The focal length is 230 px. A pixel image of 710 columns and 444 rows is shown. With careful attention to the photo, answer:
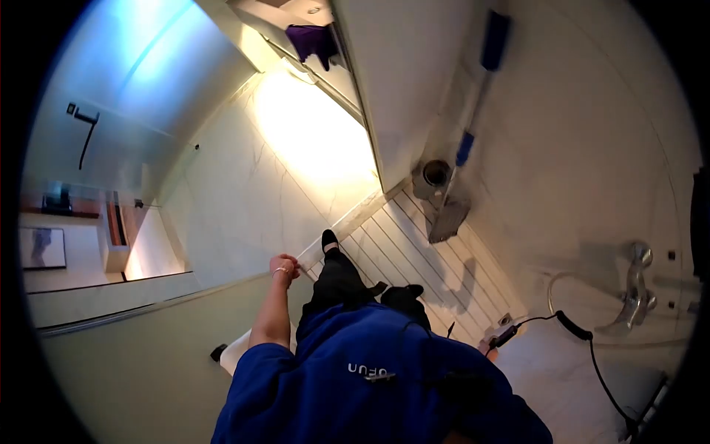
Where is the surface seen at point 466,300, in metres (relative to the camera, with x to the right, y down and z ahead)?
(0.599, 0.444, 1.184)

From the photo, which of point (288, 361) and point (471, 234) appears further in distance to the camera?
point (471, 234)

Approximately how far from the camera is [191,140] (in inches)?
54.91

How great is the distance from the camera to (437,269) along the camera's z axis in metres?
1.22

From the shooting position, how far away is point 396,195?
1.26 metres

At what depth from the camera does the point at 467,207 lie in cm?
92.4

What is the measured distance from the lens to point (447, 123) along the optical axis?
2.073ft

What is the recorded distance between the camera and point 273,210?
1.34 m

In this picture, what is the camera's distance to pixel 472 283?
117.9cm

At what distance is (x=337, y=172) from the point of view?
1325mm

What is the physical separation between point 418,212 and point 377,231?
25.2cm

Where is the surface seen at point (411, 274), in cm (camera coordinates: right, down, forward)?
(26.7, 28.6, 125.0)

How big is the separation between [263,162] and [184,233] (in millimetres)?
908

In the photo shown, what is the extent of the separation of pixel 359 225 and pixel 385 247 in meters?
0.19

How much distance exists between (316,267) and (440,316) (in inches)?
30.48

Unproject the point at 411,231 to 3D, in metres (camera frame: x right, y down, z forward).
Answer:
(0.260, 0.037, 1.240)

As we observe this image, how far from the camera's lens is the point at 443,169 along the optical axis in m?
0.86

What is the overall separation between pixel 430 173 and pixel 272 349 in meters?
0.84

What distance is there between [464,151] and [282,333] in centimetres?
59.0

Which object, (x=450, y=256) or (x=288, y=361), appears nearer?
(x=288, y=361)
